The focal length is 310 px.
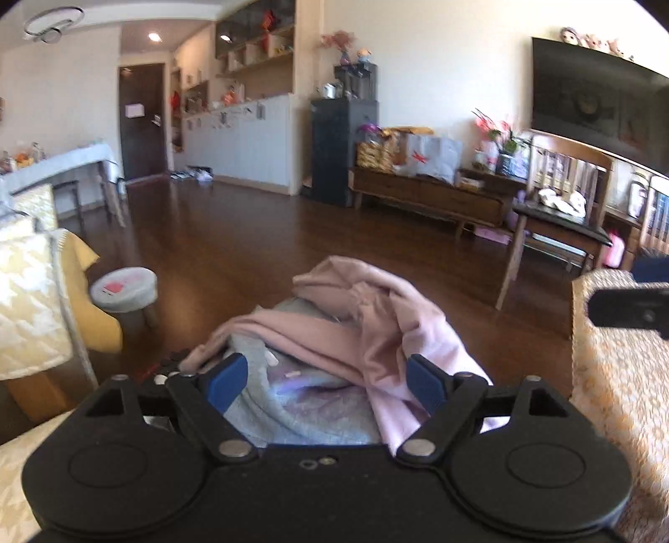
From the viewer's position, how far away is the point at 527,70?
1.317 m

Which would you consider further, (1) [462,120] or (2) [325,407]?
(1) [462,120]

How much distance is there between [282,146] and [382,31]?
4.627ft

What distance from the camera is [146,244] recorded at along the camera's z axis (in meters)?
1.899

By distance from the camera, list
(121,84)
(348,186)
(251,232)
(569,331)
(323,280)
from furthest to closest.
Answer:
(121,84), (348,186), (251,232), (569,331), (323,280)

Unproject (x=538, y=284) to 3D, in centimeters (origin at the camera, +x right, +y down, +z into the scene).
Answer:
(112.6, -1.2, 140.8)

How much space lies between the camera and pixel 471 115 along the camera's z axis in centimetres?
174.8

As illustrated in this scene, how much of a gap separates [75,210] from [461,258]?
13.422 feet

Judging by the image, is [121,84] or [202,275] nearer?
[202,275]

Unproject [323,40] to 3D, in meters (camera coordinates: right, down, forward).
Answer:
(-0.051, -2.139, 2.097)

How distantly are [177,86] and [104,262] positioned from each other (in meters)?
3.942

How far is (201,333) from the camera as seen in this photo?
3.619ft

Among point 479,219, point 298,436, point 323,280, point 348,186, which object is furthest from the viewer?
point 348,186

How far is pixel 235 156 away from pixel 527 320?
3.360 metres

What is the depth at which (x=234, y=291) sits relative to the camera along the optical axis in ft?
4.518

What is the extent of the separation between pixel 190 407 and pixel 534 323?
4.648 ft

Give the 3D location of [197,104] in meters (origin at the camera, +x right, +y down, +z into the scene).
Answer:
(-1.922, -2.662, 3.704)

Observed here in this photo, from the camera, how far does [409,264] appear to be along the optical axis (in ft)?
5.238

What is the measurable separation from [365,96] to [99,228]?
8.575 feet

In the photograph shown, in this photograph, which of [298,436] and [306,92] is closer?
[298,436]

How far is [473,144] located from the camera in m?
1.796

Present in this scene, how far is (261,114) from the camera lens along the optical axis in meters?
2.746

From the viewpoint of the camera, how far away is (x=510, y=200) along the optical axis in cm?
155.3
